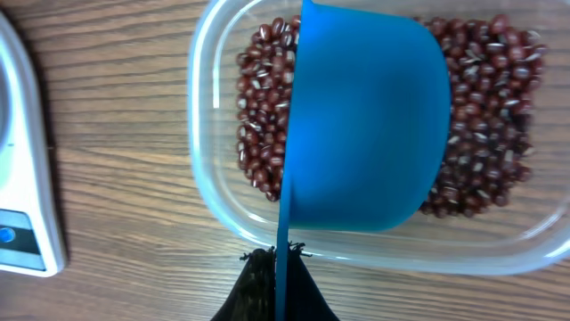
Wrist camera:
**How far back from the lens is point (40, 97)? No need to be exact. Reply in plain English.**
Point (40, 97) sits 8 in from the camera.

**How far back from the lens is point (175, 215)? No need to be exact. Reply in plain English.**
Point (175, 215) sits 9 in from the camera.

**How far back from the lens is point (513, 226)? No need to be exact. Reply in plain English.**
Point (513, 226) sits 7 in from the camera.

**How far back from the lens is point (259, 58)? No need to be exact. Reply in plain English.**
Point (259, 58) sits 5 in from the camera.

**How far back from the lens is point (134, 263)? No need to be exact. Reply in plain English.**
Point (134, 263) sits 9 in from the camera.

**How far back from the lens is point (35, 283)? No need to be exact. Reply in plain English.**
Point (35, 283) sits 10 in from the camera.

